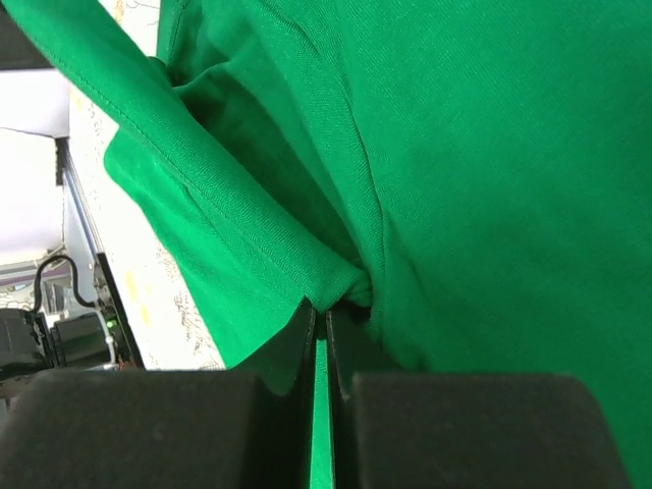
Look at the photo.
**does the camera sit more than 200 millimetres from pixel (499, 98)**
No.

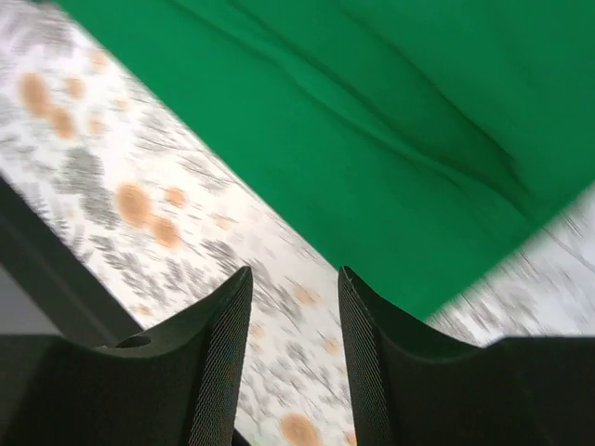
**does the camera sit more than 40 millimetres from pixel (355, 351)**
Yes.

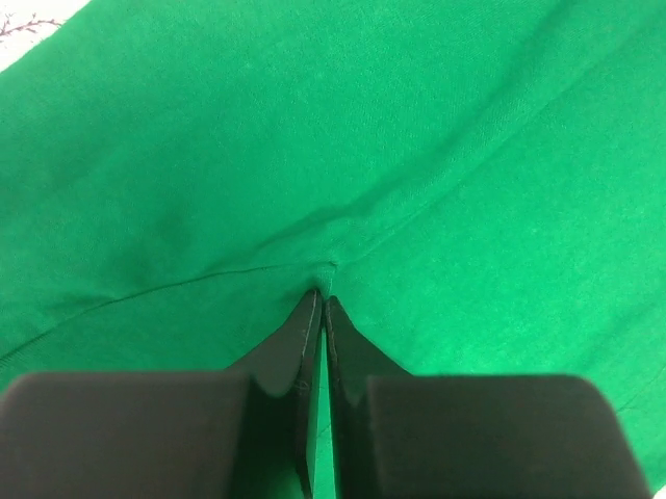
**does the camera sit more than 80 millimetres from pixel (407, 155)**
Yes.

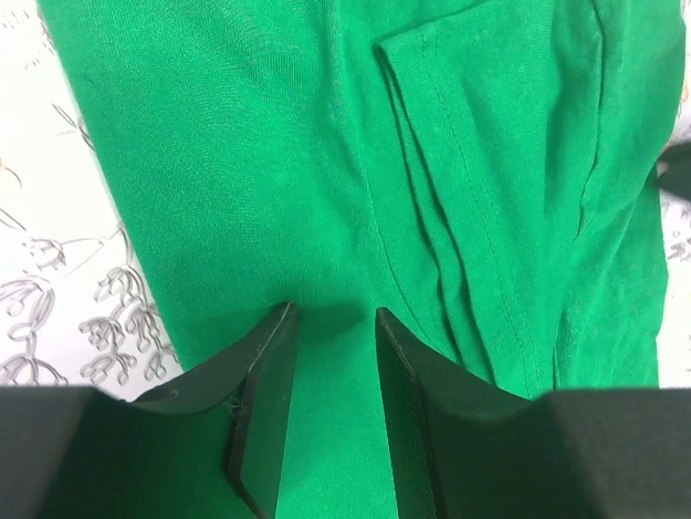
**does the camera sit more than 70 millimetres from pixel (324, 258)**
Yes.

